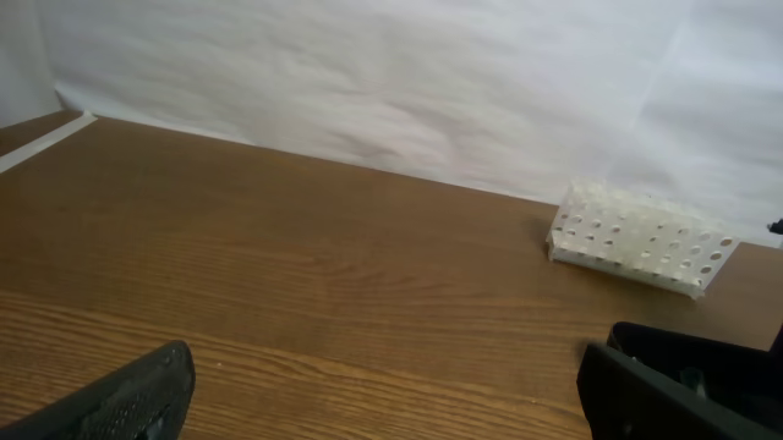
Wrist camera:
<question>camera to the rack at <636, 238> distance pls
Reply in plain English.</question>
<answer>In camera coordinates, the rack at <636, 238> has a depth of 45.2 centimetres.</answer>
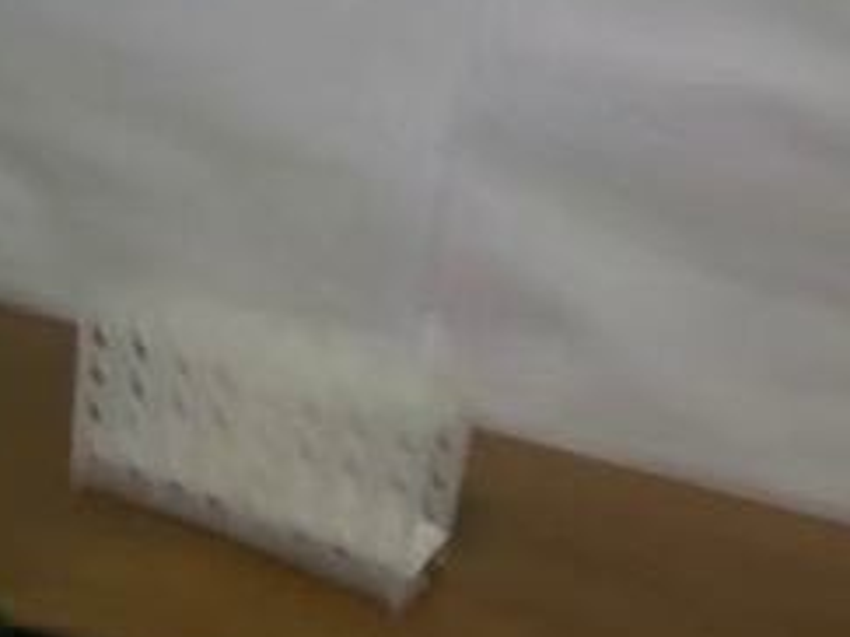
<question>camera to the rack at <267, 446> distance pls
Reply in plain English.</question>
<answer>In camera coordinates, the rack at <267, 446> has a depth of 50.2 centimetres.</answer>
